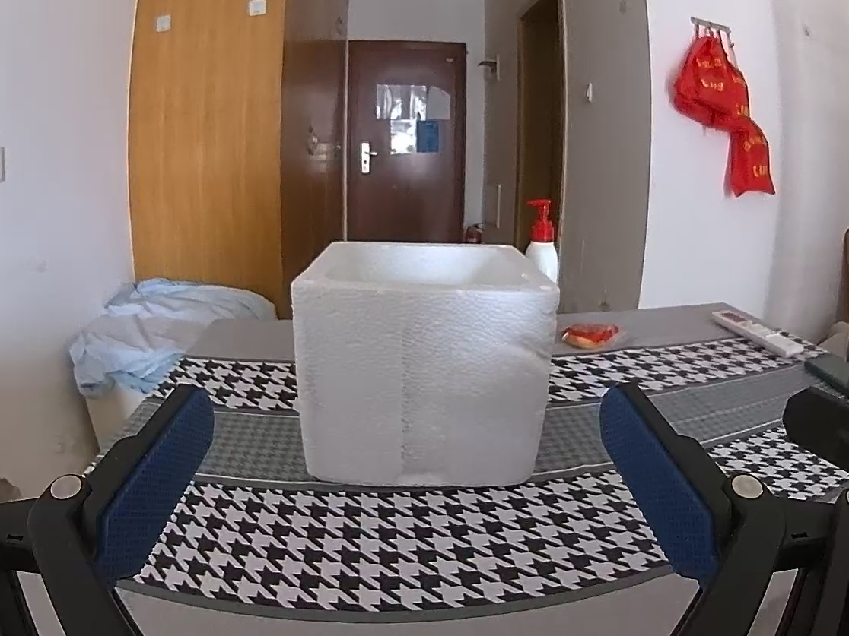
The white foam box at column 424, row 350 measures 0.17 metres across.
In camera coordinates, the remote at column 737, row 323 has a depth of 0.61 metres.
